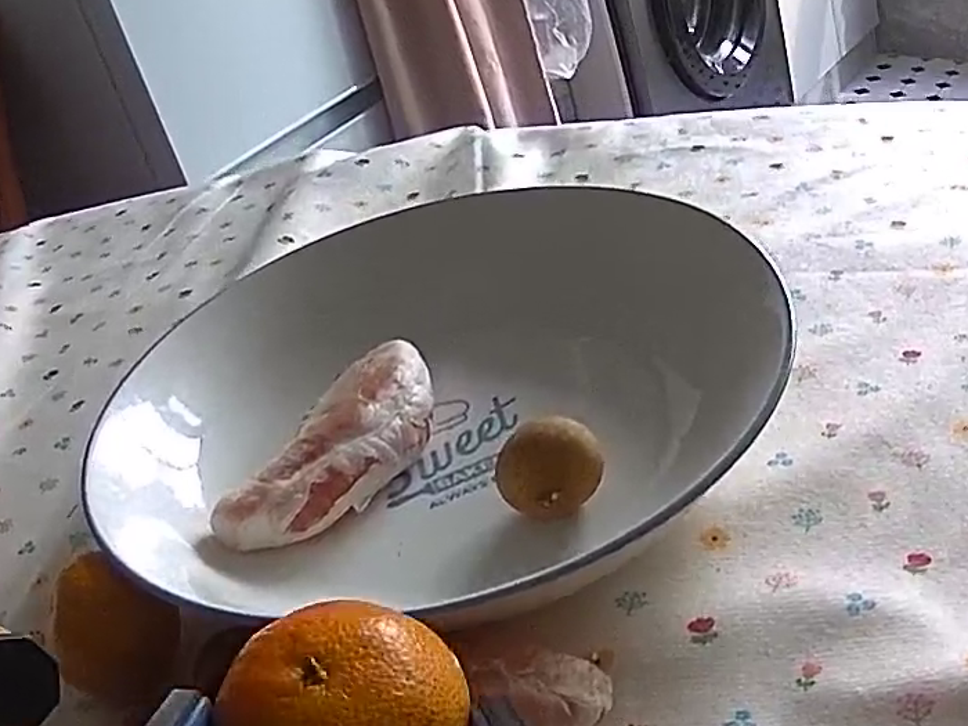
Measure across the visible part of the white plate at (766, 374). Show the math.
Actual span ≈ 19.6 cm
Opposite edges: (89, 533), (788, 300)
Span in the image = √((788 − 89)² + (533 − 300)²) = 737 px
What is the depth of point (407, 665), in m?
0.130
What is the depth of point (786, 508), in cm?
25.0
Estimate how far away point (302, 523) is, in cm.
28.5
